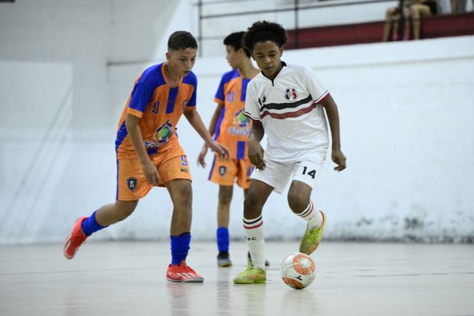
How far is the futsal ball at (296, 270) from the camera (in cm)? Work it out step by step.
Endpoints: (298, 252), (298, 289)
True span ≈ 24.7 cm
Span in pixels = 289 − 252 = 37 px
Focal length ≈ 1560 px
Depth = focal length × true span ÷ span in pixels = 1560 × 24.7 ÷ 37 = 1041.4 cm
